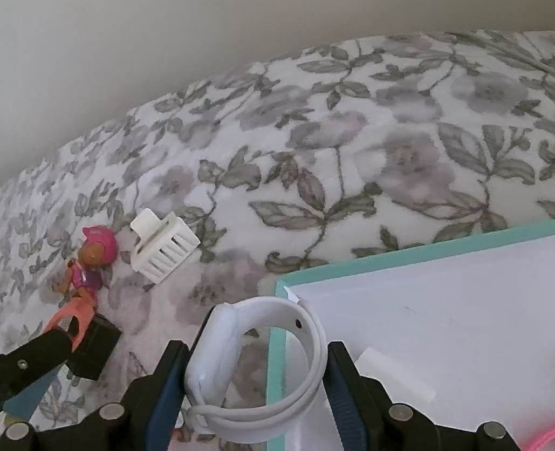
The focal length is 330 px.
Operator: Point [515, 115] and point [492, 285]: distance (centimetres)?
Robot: ~15.7 cm
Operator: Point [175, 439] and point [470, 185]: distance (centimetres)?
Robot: ~26.6 cm
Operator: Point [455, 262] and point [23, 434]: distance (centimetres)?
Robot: ~20.5 cm
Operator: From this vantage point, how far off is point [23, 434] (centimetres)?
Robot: ~5.1 cm
